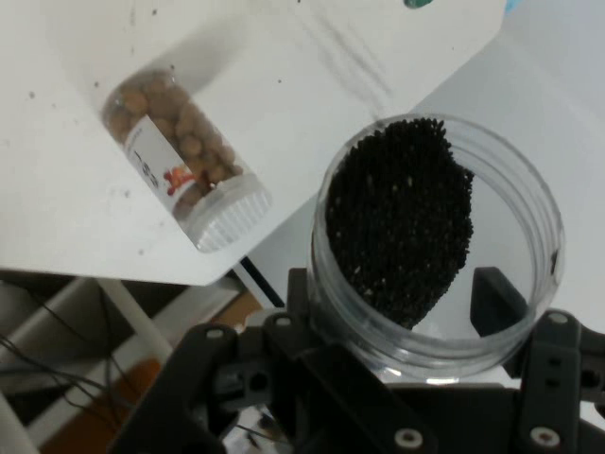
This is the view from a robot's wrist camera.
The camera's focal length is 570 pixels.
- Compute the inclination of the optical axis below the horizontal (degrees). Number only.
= 14
